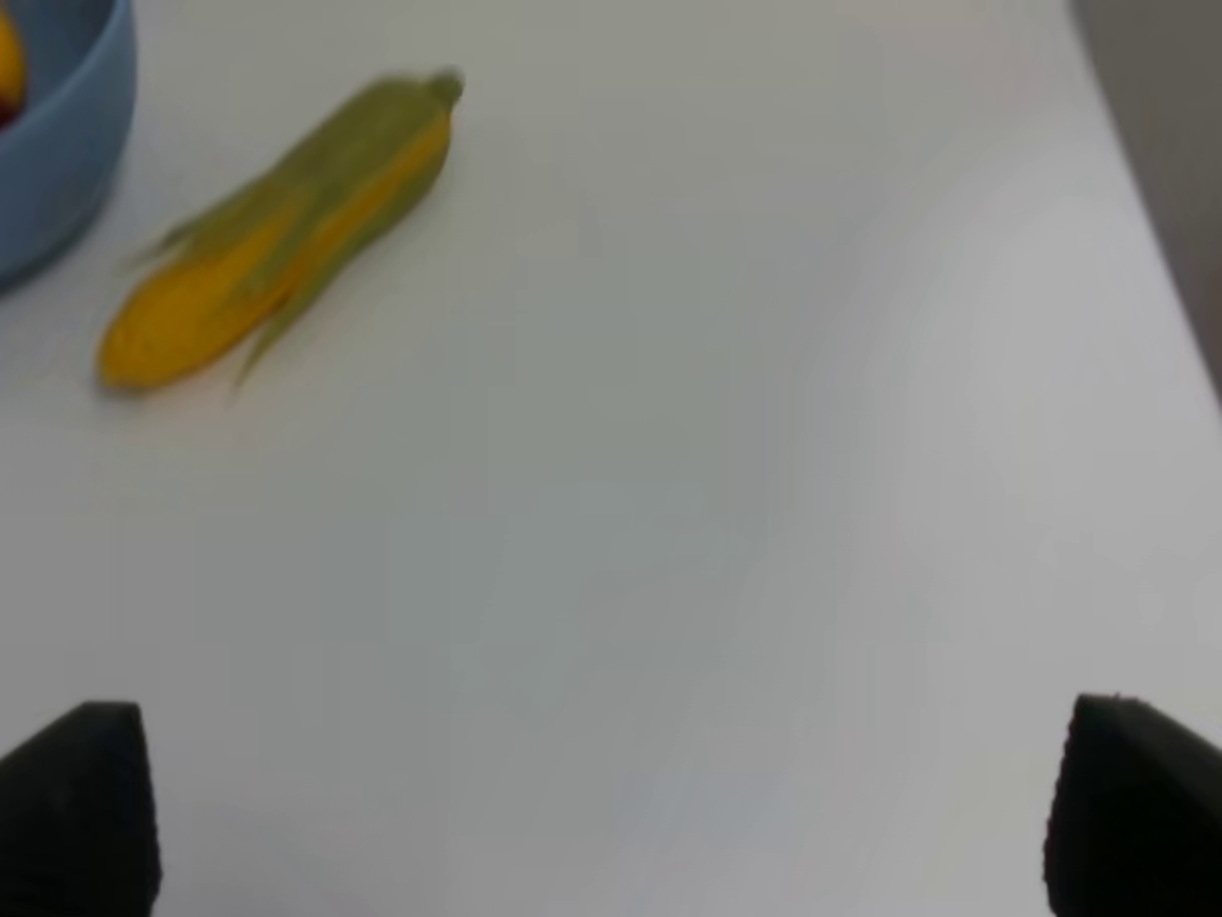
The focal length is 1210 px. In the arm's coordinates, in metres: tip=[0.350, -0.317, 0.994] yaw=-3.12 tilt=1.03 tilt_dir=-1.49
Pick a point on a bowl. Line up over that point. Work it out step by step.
Bowl: at (27, 190)
Spot straight below the gripper: below the image
Gap right in the image ≈ -0.219 m
Gap up in the image ≈ 0.307 m
Image right, in the arm's axes = (cos(yaw), sin(yaw)) = (cos(-3.12), sin(-3.12)) = (-1.000, -0.022)
Image up, in the arm's axes = (-sin(yaw), cos(yaw)) = (0.022, -1.000)
Move = gap right · image right + gap up · image up = -0.219 · (-1.000, -0.022) + 0.307 · (0.022, -1.000) = (0.226, -0.302) m
Target = tip + move = (0.350, -0.317) + (0.226, -0.302) = (0.576, -0.619) m
Length of the move = √(0.226² + (-0.302)²) = 0.377 m
Lined up before moving (within 0.02 m)? 0.377 ≥ 0.02, so no
